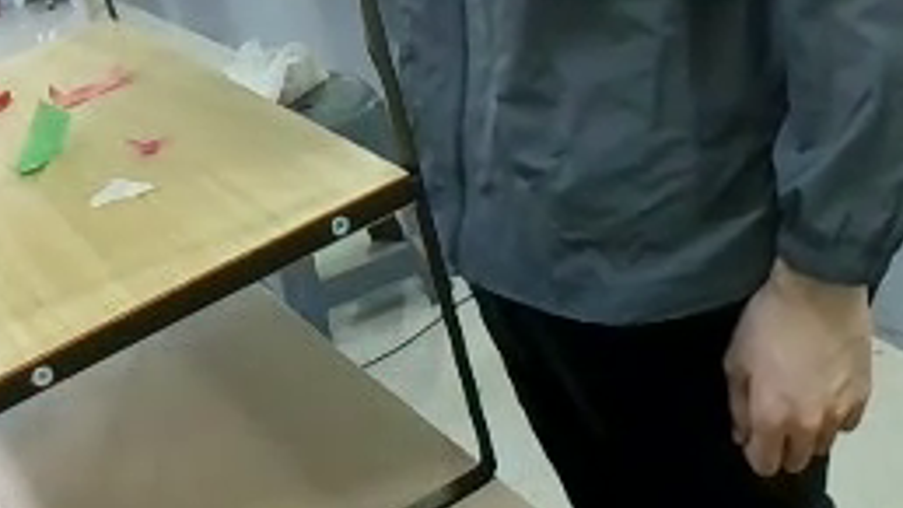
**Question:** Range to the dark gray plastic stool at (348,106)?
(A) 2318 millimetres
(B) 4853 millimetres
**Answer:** (A)

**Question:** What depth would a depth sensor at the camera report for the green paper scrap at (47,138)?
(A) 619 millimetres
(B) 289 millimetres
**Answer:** (A)

